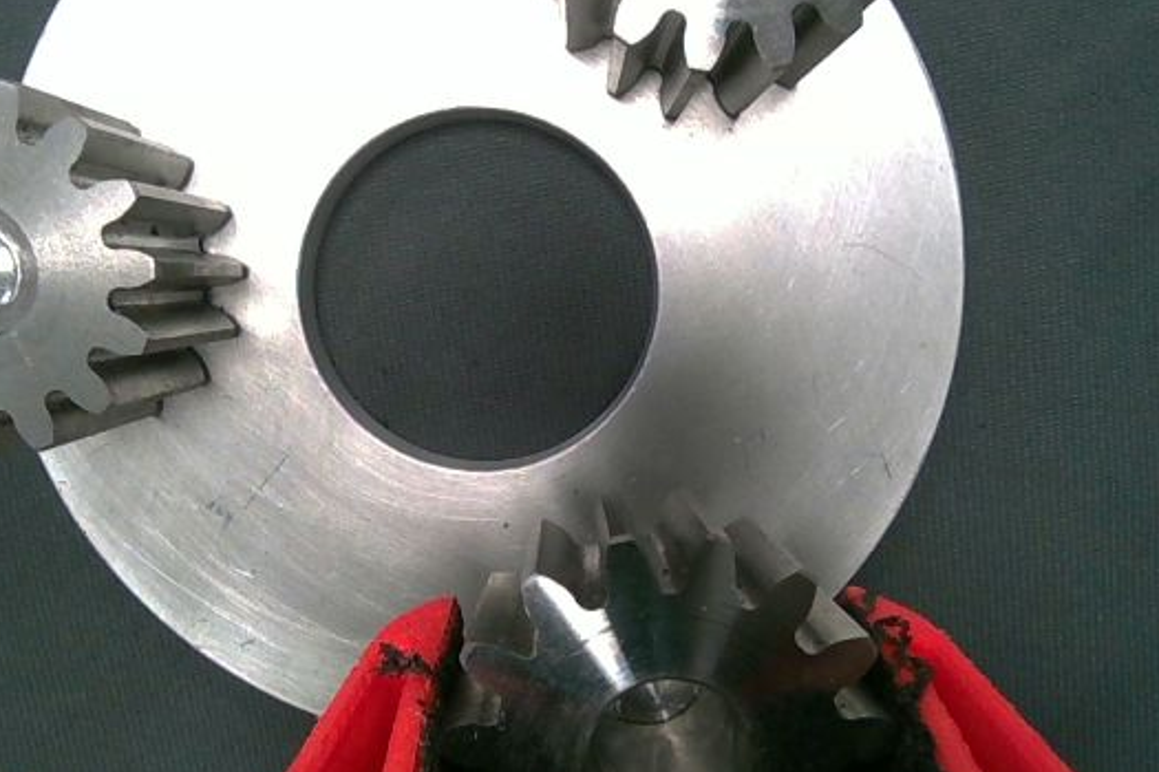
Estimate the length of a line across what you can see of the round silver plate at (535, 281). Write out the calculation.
Real span: about 10.5 cm
Endpoints: (223, 296), (962, 262)
Span in the image = sqrt((962 - 223)^2 + (296 - 262)^2) = 740 px
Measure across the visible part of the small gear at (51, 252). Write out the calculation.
Real span: about 3.9 cm
Endpoints: (51, 98), (51, 444)
Span in the image = 444 - 98 = 346 px
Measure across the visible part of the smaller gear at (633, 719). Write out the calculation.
Real span: about 4.0 cm
Endpoints: (453, 719), (886, 719)
Span in the image = 886 - 453 = 433 px
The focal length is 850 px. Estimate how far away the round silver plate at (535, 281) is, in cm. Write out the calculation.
Depth = focal length * real span / span in the image = 850 * 10.5 / 740 = 12.1 cm
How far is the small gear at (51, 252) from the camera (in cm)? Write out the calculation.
Depth = focal length * real span / span in the image = 850 * 3.9 / 346 = 9.6 cm
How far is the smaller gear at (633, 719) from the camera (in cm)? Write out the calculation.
Depth = focal length * real span / span in the image = 850 * 4.0 / 433 = 7.9 cm
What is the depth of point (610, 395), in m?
0.13
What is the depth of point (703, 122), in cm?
11.6
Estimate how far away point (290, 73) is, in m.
0.12
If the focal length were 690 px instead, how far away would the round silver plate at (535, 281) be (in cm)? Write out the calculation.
Depth = focal length * real span / span in the image = 690 * 10.5 / 740 = 9.8 cm
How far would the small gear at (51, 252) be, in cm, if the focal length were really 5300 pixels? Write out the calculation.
Depth = focal length * real span / span in the image = 5300 * 3.9 / 346 = 59.7 cm
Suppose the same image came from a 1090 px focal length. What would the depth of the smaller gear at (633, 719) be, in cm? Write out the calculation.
Depth = focal length * real span / span in the image = 1090 * 4.0 / 433 = 10.1 cm
